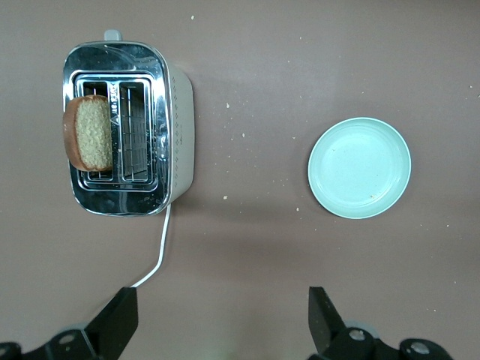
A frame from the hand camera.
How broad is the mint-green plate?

19.7 centimetres

